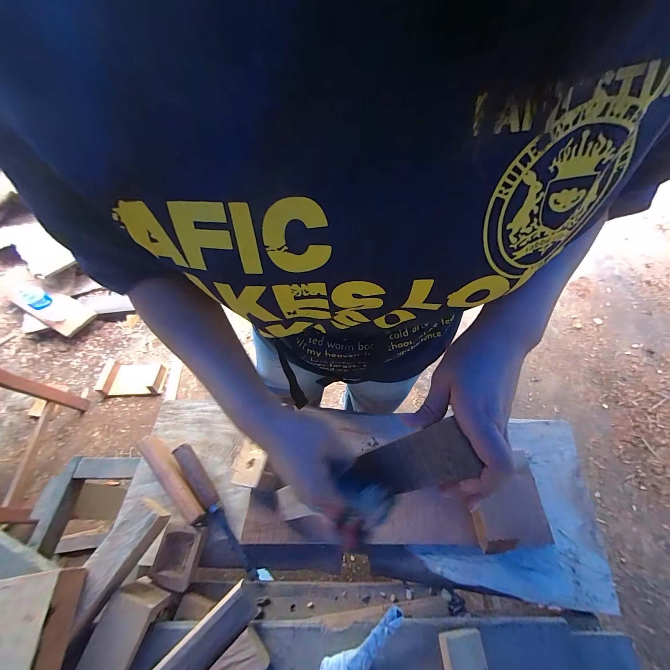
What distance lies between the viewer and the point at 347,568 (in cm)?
49.5

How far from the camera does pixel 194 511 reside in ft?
1.590

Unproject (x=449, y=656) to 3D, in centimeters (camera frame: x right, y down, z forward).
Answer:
(14.5, 40.5, 36.3)

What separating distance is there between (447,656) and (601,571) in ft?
1.049

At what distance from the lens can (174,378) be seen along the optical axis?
1382 mm

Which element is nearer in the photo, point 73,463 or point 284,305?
point 284,305

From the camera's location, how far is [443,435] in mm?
245

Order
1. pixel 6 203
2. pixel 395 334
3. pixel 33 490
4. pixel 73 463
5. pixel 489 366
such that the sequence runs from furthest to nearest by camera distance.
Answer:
pixel 6 203 > pixel 33 490 > pixel 73 463 > pixel 395 334 > pixel 489 366

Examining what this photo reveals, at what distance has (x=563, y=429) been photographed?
61.4 centimetres

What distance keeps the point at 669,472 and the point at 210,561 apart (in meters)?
1.750

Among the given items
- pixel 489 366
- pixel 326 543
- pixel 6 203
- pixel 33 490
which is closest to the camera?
pixel 489 366

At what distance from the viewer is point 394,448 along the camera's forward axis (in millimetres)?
283

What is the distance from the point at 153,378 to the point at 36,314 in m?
0.755

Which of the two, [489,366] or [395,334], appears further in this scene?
[395,334]

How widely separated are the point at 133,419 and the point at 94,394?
0.261 meters

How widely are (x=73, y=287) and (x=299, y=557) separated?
1.947 metres

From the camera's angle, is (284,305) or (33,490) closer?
(284,305)

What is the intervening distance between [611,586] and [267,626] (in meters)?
0.549

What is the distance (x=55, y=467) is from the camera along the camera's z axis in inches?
46.23

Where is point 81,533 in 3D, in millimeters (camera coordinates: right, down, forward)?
(-897, 703, 1021)

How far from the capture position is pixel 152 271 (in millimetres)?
285

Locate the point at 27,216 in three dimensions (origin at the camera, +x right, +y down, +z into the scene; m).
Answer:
(-2.008, -0.776, 1.883)

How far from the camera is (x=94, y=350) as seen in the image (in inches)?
59.24
